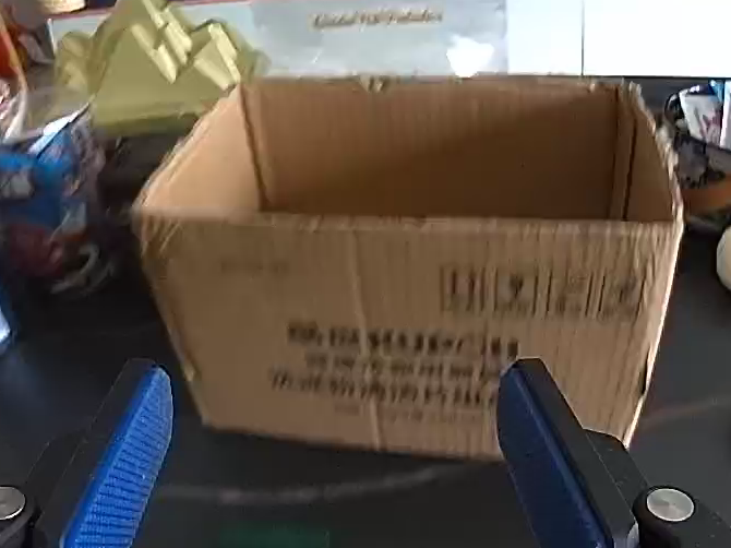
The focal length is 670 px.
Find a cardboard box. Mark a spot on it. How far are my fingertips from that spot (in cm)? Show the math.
Where the fingertips would meet: pixel (340, 375), depth ≈ 12.9 cm
Cardboard box: pixel (357, 248), depth ≈ 26.6 cm
Forward = object depth - fingertip depth = 26.6 - 12.9 = 13.7 cm
Right of the fingertips ≈ 0.8 cm
Down from the fingertips ≈ -1.3 cm
Total distance = sqrt(forward^2 + right^2 + down^2) = sqrt(13.7^2 + 0.8^2 + (-1.3)^2) = 13.8 cm
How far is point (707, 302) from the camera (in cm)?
40.2
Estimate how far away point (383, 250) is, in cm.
26.4
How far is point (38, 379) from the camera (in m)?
0.41
